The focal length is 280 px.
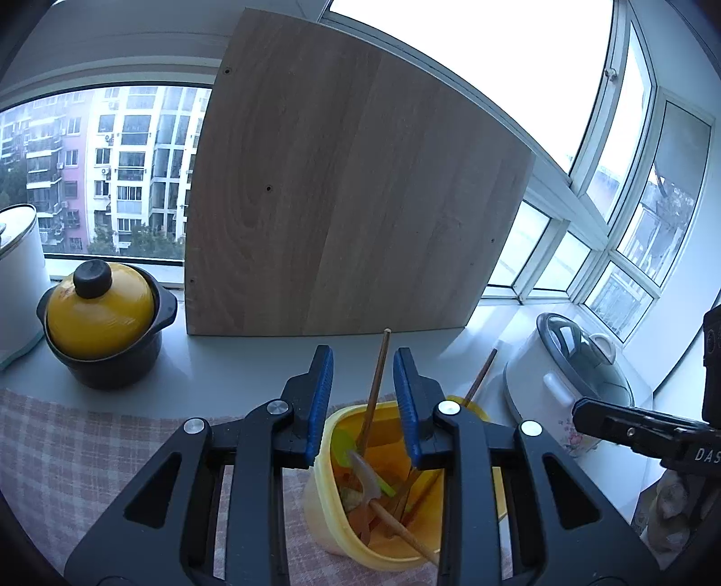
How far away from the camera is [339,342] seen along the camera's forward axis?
0.426 meters

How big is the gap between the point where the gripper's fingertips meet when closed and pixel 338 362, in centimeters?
27.1

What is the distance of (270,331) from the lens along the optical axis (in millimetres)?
376

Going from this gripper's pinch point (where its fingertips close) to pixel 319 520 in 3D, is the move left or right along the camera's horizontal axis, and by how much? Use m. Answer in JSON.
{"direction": "left", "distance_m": 0.029}

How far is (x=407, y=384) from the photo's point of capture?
0.300 feet

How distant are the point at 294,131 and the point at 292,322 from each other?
253 millimetres

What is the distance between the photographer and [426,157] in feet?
1.126

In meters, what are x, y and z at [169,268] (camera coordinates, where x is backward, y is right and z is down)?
(-0.377, -0.315, -0.027)

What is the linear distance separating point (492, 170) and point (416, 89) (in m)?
0.200

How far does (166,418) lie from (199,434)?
24.4cm

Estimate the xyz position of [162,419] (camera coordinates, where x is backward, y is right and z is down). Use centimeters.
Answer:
(-21.3, -21.0, 14.2)

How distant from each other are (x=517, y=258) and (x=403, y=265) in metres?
0.589

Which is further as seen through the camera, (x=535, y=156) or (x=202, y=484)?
(x=535, y=156)

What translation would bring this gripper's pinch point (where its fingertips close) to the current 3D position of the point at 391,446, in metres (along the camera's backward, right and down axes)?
(-0.087, 0.028, 0.109)

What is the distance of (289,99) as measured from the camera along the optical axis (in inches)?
9.40

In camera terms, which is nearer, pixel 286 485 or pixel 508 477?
pixel 508 477

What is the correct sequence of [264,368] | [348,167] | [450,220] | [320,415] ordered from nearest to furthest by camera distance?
[320,415], [348,167], [264,368], [450,220]

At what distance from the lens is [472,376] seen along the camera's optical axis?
0.457 meters

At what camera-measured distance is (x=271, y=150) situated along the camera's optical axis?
261 mm

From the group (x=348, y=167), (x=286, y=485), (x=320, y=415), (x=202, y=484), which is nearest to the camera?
(x=202, y=484)

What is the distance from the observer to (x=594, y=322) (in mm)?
1124

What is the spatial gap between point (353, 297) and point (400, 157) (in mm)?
209

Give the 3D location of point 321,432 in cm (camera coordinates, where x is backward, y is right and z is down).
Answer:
(-7.8, -1.2, 4.6)

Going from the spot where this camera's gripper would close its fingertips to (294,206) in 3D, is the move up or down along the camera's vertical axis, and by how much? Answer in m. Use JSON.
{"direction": "up", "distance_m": 0.125}

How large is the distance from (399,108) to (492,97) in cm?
32.0

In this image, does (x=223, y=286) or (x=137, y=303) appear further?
(x=223, y=286)

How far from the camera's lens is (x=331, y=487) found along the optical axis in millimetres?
120
